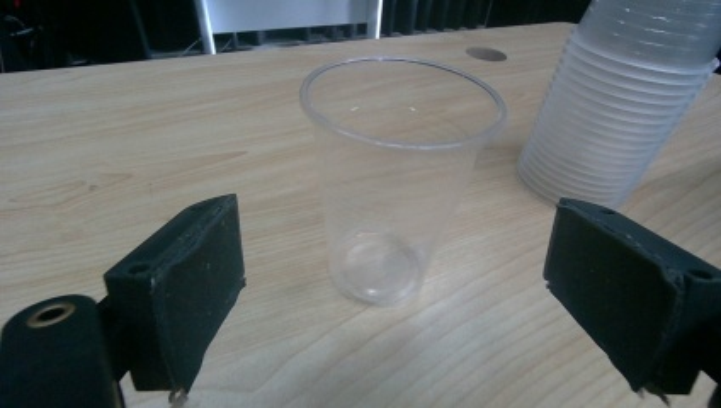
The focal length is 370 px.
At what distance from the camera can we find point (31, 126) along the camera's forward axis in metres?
0.266

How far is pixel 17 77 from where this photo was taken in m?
0.323

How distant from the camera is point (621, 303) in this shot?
0.074 m

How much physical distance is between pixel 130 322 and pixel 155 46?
219.8 centimetres

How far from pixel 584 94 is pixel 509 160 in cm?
8.3

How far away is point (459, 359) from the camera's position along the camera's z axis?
15.3 cm

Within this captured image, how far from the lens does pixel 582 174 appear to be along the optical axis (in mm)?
213

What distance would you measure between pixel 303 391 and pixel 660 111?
0.695 feet

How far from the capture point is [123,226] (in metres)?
0.198

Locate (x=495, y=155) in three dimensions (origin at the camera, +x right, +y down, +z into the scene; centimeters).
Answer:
(10.1, -3.7, 27.5)

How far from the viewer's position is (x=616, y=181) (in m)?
0.212

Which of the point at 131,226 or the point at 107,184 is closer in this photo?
the point at 131,226

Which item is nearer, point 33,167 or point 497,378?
point 497,378

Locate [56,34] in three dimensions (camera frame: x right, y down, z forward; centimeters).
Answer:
(-124.1, -69.4, 149.7)

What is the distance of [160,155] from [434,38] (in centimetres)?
38.0

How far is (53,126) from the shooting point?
0.268 metres

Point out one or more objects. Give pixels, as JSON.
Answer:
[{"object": "single clear plastic cup", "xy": [400, 179]}]

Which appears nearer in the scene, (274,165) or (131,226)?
(131,226)
